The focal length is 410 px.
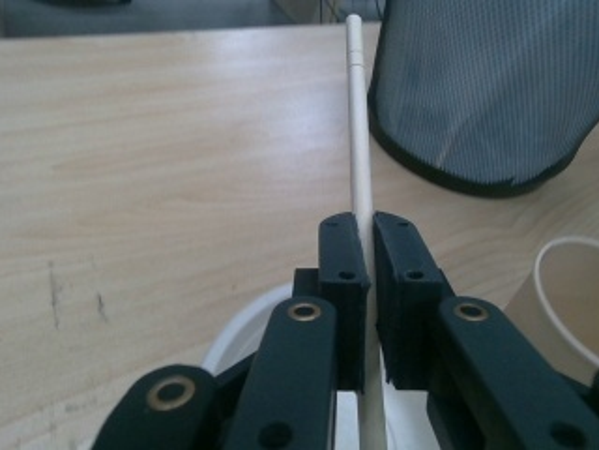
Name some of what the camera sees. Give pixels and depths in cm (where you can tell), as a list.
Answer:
- bin (504,85): 26.5 cm
- stick (358,132)

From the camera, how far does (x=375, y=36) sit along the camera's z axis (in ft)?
1.68

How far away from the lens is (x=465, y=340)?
0.205 ft

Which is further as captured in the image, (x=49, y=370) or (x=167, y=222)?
(x=167, y=222)

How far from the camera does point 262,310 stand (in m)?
0.18

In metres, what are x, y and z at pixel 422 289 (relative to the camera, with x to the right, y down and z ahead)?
(0.023, 0.012, 0.076)

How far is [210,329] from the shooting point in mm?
225

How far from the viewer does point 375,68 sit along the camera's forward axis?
350 mm

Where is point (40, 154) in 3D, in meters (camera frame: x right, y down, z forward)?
(-0.179, -0.049, 0.290)

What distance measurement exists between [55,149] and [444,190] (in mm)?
297

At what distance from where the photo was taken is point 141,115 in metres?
0.34

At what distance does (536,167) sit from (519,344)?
0.30m

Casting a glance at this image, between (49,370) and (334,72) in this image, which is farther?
(334,72)

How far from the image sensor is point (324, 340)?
64 millimetres

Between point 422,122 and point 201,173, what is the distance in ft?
0.57

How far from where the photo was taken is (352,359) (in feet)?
0.26

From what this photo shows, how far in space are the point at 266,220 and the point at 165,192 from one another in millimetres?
72

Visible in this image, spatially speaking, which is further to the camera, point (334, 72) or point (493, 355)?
point (334, 72)
